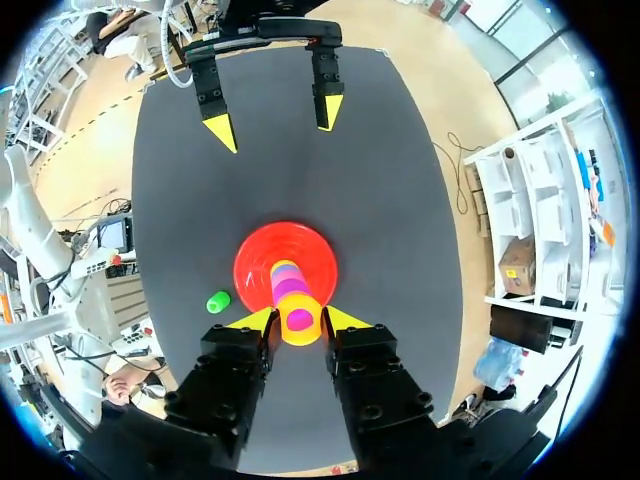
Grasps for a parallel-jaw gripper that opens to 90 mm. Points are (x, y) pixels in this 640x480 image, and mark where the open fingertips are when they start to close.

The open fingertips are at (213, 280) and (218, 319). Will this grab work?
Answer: Yes

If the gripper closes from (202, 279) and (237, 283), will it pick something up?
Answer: No

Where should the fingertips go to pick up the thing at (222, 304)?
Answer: [[211, 290], [230, 310]]

